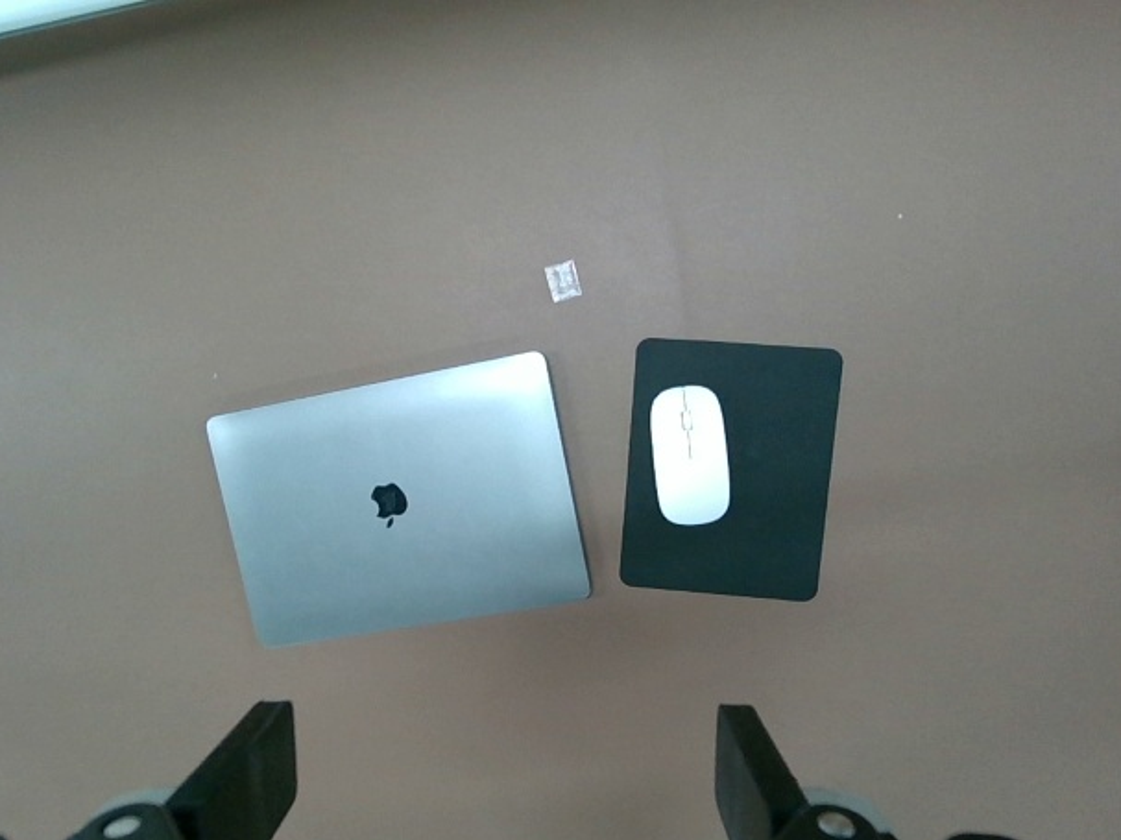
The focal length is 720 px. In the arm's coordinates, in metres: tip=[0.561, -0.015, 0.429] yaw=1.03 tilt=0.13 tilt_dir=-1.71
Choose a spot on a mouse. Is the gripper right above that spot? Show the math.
Mouse: at (689, 455)
Going straight down, the gripper lands at: (605, 452)
Offset right in the picture ≈ 0.068 m
Offset up in the picture ≈ -0.001 m
Picture right, in the arm's axes = (cos(yaw), sin(yaw)) = (cos(1.03), sin(1.03)) = (0.515, 0.857)
Picture up, in the arm's axes = (-sin(yaw), cos(yaw)) = (-0.857, 0.515)
Move = offset right × picture right + offset up × picture up = 0.068 × (0.515, 0.857) + (-0.001) × (-0.857, 0.515) = (0.036, 0.058) m
New position = tip + move = (0.561, -0.015) + (0.036, 0.058) = (0.597, 0.043) m
Distance to move = √(0.036² + 0.058²) = 0.068 m
Lined up (within 0.02 m)? 0.068 ≥ 0.02, so no
